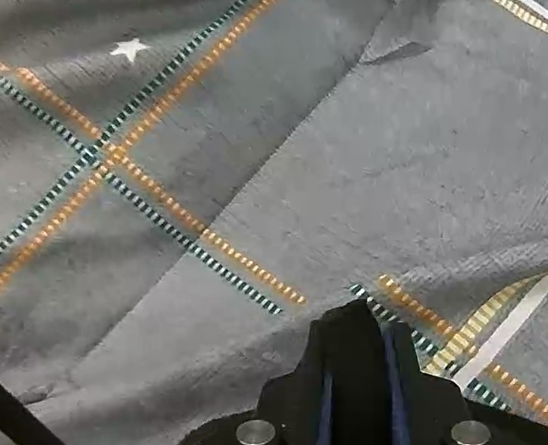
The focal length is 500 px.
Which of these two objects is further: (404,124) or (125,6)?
(404,124)

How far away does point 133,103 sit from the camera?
21.0 cm

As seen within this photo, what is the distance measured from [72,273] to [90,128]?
6.5cm

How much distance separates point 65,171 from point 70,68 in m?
0.045

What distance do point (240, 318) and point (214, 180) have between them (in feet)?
0.215

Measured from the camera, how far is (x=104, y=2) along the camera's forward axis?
0.193 meters

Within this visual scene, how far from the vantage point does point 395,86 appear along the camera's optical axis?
23.2cm

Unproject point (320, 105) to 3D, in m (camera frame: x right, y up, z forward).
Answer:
(0.022, 0.058, 0.240)

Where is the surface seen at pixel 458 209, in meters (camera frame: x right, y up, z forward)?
(0.074, 0.005, 0.191)

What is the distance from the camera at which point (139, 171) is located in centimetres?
21.8

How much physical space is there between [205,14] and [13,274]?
145 millimetres

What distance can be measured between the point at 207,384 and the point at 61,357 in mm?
79

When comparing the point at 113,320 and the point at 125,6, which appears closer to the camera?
the point at 125,6

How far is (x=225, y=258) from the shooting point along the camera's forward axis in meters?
0.224

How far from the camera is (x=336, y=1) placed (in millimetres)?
223

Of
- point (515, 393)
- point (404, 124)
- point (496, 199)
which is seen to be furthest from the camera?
point (404, 124)

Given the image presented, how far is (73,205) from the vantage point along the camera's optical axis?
0.210 m

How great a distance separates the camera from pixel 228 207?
235mm

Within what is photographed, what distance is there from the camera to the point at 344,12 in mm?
226

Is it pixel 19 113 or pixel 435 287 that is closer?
pixel 435 287

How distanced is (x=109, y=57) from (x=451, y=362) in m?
0.186

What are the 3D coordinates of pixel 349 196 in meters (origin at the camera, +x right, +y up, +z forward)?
(0.033, 0.011, 0.215)

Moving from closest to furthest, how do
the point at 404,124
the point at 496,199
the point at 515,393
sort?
the point at 515,393, the point at 496,199, the point at 404,124
